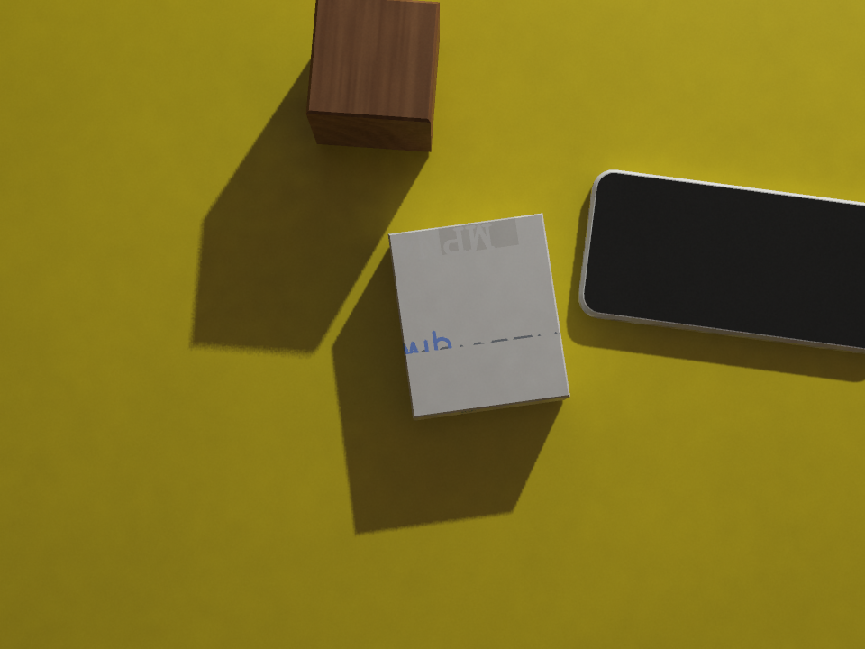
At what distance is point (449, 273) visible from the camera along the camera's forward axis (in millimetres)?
588

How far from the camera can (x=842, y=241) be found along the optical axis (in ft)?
1.998

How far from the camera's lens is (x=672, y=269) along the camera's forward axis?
0.608 metres

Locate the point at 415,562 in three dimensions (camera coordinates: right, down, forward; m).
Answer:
(-0.008, 0.110, 0.601)

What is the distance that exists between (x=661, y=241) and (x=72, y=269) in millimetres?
279

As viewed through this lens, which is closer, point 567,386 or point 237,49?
point 567,386

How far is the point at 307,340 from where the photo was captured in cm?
61.3

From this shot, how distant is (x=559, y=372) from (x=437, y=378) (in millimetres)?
55

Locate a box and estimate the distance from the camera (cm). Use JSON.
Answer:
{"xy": [478, 316], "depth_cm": 58.6}

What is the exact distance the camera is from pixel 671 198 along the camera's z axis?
2.007 feet

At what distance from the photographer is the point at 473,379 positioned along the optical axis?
0.582 metres

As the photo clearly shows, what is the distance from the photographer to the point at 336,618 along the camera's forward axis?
1.962 feet

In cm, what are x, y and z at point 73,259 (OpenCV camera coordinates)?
(-17.1, -3.1, 61.8)

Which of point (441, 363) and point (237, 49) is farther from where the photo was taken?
point (237, 49)

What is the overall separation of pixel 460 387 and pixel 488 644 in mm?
120

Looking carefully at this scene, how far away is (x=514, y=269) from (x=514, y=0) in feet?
0.457

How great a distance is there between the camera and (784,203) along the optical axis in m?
0.611
